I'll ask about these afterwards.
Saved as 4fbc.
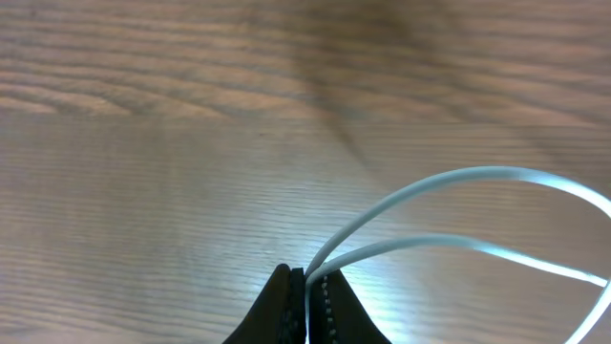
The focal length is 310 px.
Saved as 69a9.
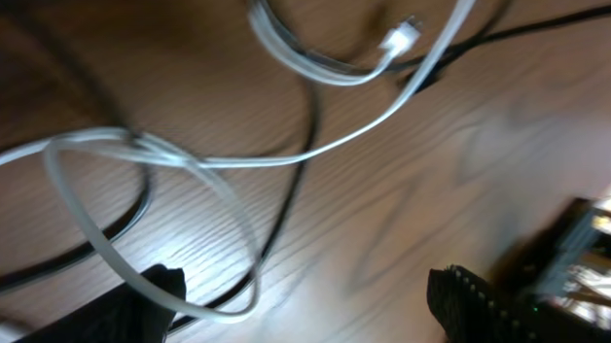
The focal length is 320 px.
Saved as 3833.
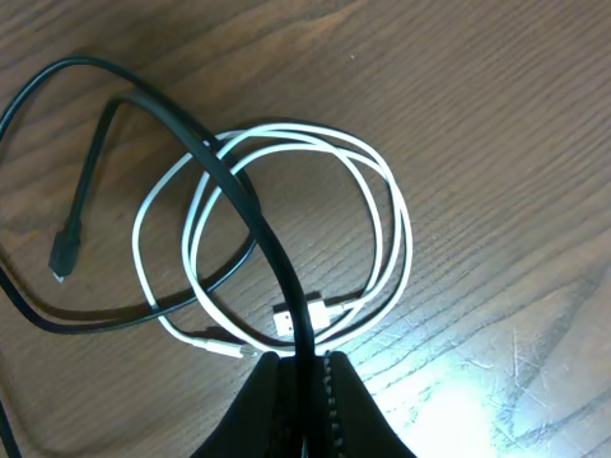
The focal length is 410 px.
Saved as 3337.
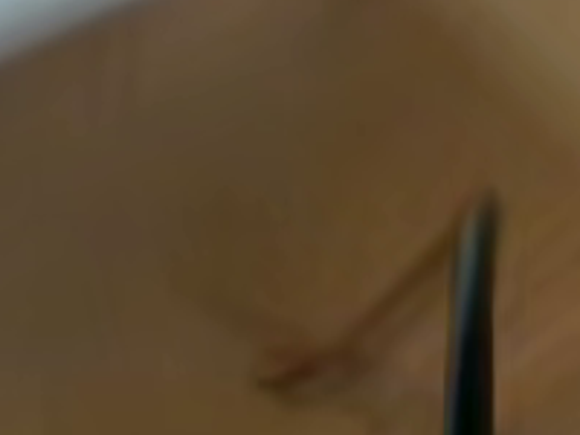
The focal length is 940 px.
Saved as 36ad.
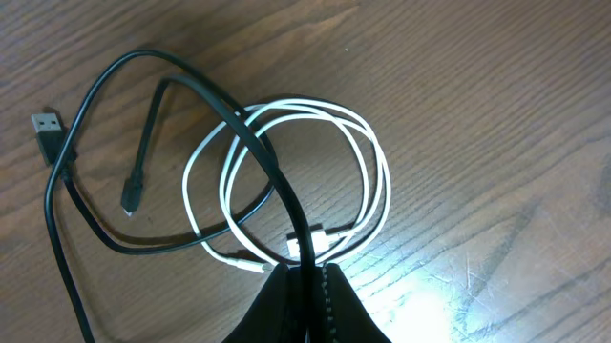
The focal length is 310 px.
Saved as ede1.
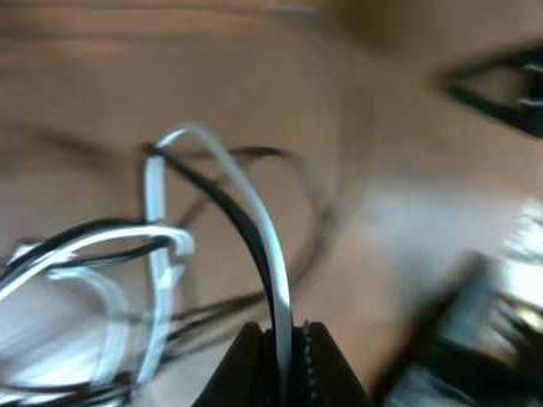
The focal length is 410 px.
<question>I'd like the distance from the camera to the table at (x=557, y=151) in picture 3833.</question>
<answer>around 21.2 centimeters</answer>
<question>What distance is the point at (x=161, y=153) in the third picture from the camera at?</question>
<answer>around 20.3 centimeters</answer>
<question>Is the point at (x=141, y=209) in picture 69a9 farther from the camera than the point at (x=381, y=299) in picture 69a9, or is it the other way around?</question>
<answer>the point at (x=381, y=299) in picture 69a9</answer>
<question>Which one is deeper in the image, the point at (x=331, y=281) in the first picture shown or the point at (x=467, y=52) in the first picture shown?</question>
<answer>the point at (x=467, y=52) in the first picture shown</answer>
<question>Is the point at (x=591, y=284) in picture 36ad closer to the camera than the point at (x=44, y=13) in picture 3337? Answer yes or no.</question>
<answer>yes</answer>
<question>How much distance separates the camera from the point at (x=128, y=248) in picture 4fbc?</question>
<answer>around 24.8 centimeters</answer>
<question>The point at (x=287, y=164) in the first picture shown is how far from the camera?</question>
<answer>around 23.5 centimeters</answer>
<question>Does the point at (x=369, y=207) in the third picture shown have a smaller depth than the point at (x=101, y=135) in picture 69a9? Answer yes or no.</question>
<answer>no</answer>
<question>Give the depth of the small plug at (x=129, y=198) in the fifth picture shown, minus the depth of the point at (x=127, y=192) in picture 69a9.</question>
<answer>4.4 centimeters</answer>
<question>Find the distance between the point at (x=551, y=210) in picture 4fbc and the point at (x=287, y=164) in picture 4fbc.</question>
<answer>around 19.9 centimeters</answer>
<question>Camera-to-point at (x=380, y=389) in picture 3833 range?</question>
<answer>around 21.1 centimeters</answer>
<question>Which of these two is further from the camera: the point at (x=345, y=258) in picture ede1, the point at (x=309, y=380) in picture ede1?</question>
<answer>the point at (x=345, y=258) in picture ede1</answer>
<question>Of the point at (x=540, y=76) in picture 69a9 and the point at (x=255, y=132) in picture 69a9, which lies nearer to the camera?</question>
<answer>the point at (x=255, y=132) in picture 69a9</answer>
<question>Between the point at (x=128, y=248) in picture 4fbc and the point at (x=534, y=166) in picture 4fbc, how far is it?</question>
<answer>around 31.8 centimeters</answer>
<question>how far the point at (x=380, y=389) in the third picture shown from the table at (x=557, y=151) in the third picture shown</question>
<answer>around 15.2 centimeters</answer>
